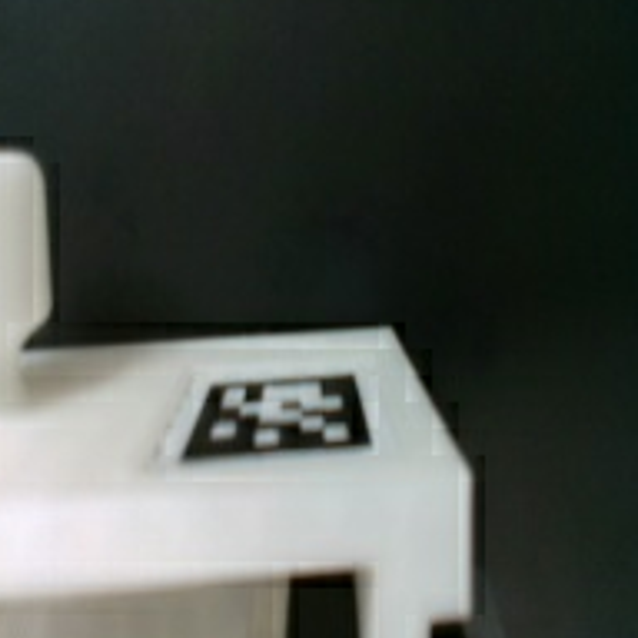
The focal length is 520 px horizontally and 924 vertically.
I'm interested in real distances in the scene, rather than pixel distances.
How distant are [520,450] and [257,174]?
57 mm

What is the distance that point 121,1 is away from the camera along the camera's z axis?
0.086m

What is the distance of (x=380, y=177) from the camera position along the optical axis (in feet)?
0.302

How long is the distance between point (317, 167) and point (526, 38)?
0.127 feet

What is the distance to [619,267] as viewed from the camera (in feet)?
0.318

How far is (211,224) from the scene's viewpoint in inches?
3.60

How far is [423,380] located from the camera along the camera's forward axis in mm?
97

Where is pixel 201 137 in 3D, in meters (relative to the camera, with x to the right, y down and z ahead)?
(-0.020, -0.017, 0.090)

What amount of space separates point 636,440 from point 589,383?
1.2 centimetres

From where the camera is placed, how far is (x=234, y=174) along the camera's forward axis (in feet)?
0.297

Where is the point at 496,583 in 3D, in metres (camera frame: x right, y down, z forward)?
(0.035, 0.029, 0.103)

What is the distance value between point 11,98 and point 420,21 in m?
0.068

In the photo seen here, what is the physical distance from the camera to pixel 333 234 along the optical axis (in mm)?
93

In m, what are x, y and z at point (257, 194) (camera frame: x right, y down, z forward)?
(-0.011, -0.012, 0.091)

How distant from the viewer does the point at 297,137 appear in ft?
0.297

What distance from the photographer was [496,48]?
91 millimetres

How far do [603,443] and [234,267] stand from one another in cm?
7.3
